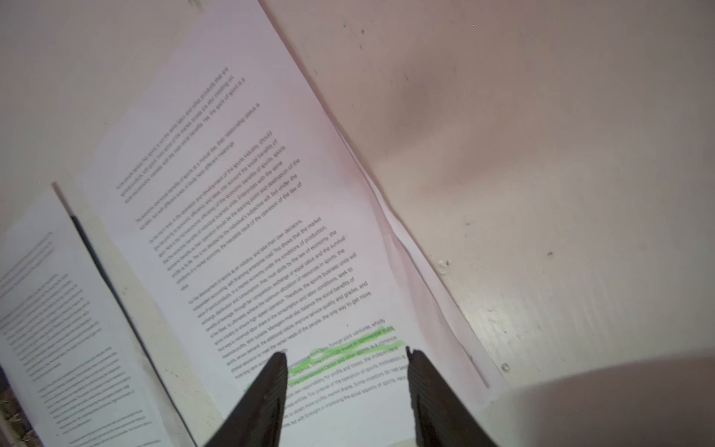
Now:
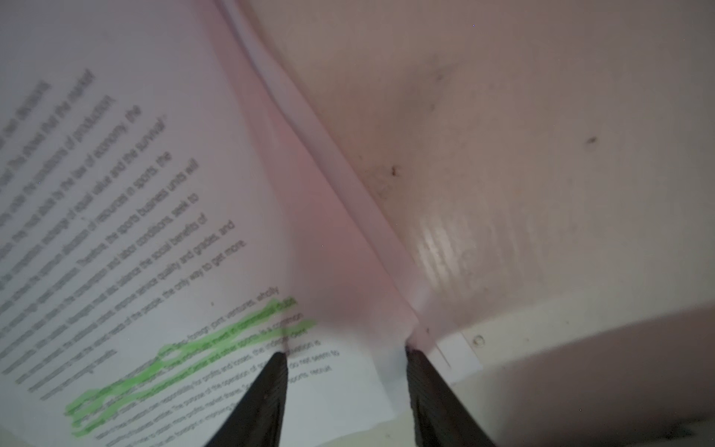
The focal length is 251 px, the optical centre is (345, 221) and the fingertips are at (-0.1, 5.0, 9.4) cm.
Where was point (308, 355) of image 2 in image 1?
[397, 365]
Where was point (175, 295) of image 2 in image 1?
[328, 318]
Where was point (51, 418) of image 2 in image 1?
[237, 391]
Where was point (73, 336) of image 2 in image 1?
[267, 337]
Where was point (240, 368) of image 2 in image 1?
[354, 369]
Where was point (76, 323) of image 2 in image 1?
[272, 330]
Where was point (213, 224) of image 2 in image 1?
[357, 282]
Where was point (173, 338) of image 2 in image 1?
[321, 344]
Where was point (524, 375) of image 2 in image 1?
[541, 399]
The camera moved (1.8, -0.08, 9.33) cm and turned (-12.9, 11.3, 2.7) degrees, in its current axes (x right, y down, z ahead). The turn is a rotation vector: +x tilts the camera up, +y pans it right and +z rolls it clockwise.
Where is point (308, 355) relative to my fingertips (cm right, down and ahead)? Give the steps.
In image 1: (397, 365)
Lens distortion: small, but non-square pixels can throw off triangulation
Depth by eye ≈ 10.6 cm
Right of the camera ≈ -1.6 cm
Down from the camera ≈ 5.3 cm
From the fingertips = (right, down, depth) - fingertips = (-1.6, 5.3, 10.6) - (-0.1, 5.0, 9.4) = (-1.5, 0.3, 1.2) cm
Would closing now pinch that exact spot? maybe
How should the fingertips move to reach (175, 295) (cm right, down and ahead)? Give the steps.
In image 1: (328, 318)
Lens distortion: small
Without the rotation = (328, 318) rotated by (12.9, -11.3, -2.7) degrees = (283, 261)
Disparity in x = 283 - 175 = 108 px
Pixels from centre = 283 - 345 = -62 px
Depth = (focal length × move right - pixels from centre × move ahead) / disparity = (251 × 1.8 - (-62) × 9.33) / 108 = (451.8 - (-578.46)) / 108 = 1030.26 / 108 = 9.5 cm
Right of the camera ≈ -6.5 cm
Down from the camera ≈ 2.6 cm
From the fingertips = (right, down, depth) - fingertips = (-6.5, 2.6, 9.5) - (-0.1, 5.0, 9.4) = (-6.4, -2.4, 0.1) cm
Would closing now pinch that exact spot? no
